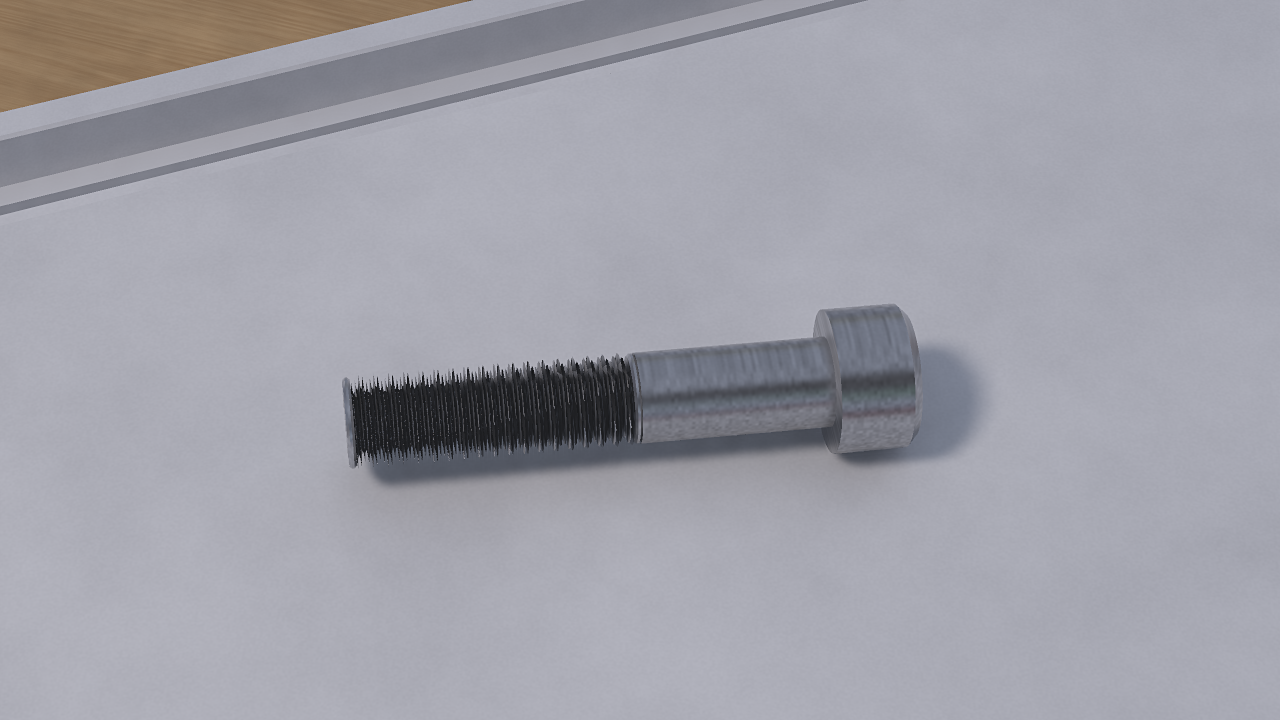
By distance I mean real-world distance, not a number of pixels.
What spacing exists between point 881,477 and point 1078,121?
0.125 metres

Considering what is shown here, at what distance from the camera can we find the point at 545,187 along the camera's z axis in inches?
25.13

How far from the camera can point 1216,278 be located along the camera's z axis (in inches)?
24.66

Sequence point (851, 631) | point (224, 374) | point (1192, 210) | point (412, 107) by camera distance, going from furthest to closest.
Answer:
point (412, 107)
point (1192, 210)
point (224, 374)
point (851, 631)

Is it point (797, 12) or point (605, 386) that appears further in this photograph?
point (797, 12)

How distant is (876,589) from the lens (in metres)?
0.563

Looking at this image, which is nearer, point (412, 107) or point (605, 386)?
point (605, 386)

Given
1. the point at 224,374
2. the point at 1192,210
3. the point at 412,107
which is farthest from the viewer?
the point at 412,107

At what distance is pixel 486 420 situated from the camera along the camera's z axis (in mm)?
565

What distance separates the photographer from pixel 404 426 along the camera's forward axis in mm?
563

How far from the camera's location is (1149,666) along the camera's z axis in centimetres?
55.3

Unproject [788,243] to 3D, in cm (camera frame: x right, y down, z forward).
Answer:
(3.4, -2.7, 62.9)

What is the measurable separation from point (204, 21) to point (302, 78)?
1.982 m

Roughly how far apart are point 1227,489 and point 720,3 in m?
0.357

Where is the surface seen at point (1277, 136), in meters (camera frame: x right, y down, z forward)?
(0.154, -0.054, 0.659)

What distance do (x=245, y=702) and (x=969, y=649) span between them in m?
0.146

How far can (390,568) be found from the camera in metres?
0.563

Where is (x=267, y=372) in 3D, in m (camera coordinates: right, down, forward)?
(-0.082, 0.003, 0.597)

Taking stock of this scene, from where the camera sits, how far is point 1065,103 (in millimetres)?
664

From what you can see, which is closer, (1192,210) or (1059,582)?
(1059,582)

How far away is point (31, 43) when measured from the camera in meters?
2.752

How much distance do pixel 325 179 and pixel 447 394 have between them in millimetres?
93

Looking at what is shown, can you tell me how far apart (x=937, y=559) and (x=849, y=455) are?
0.107ft
